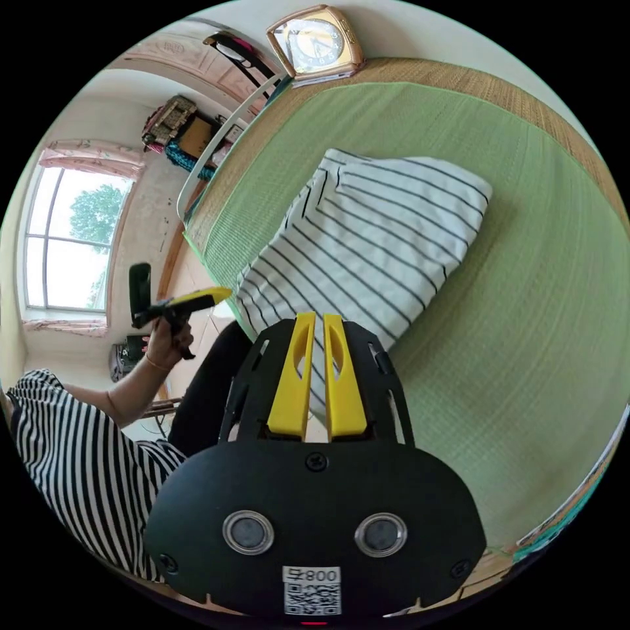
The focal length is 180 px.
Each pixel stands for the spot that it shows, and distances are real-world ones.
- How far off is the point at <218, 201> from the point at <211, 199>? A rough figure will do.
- Roughly 3 inches.
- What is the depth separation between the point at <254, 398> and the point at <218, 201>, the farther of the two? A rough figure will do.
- Around 14 inches, I think.
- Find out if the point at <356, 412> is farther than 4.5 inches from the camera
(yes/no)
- No.
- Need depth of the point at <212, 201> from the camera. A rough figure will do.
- The point at <212, 201> sits about 18 inches away.
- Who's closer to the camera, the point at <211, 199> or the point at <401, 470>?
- The point at <401, 470>, I think.
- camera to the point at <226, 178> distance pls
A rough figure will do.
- Depth: 16 inches.
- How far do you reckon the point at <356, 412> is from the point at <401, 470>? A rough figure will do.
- roughly 1 inch
